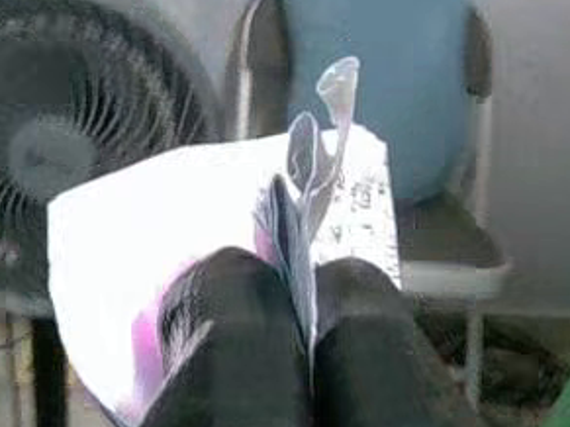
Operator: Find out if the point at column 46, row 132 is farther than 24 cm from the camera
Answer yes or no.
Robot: yes
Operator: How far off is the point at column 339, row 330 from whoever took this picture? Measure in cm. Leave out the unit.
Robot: 7.7
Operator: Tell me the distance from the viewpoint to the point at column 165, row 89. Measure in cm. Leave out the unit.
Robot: 60.8
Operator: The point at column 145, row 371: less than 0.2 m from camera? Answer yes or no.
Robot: yes
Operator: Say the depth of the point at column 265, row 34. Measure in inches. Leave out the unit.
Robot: 49.9
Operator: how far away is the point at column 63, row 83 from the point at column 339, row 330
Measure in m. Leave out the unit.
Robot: 0.549
